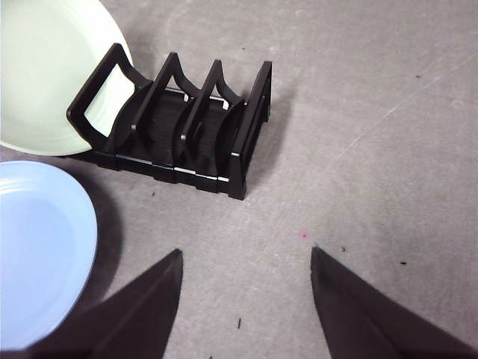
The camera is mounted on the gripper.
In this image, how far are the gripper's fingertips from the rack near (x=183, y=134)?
Distance is 18.8 centimetres.

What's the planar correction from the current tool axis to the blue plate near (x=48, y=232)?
Move 18.6 centimetres to the left and 9.1 centimetres down.

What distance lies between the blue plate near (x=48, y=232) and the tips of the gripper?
Close to 27.2 centimetres.

